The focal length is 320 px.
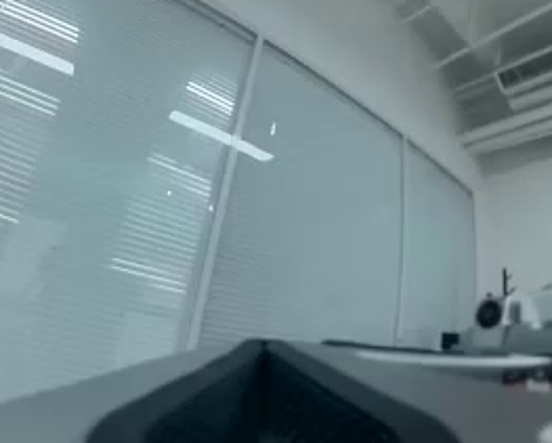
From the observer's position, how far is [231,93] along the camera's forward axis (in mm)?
1380

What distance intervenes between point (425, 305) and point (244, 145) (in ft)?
5.352

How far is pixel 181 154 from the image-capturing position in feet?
3.913

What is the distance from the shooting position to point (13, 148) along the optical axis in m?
0.822

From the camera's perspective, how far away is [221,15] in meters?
1.404

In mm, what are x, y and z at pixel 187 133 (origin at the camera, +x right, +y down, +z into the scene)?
(-357, -357, 1219)

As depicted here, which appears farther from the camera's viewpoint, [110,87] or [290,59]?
[290,59]

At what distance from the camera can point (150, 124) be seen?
44.39 inches

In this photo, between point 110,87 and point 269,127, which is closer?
point 110,87

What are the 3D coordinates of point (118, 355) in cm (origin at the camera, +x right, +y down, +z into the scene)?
(-51.2, 45.9, 95.3)

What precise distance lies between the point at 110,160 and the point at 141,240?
0.309m

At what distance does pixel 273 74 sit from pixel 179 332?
1.315 m

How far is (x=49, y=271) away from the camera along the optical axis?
2.821 ft

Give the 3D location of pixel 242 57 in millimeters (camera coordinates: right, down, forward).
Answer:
(-160, -818, 1447)

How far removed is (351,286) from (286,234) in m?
0.499

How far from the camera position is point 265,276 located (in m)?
1.350

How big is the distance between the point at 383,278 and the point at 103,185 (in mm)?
1549

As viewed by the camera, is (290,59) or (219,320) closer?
(219,320)

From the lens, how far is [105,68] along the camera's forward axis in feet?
3.404

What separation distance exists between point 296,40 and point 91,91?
1.246 meters

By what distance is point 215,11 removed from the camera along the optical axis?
54.47 inches
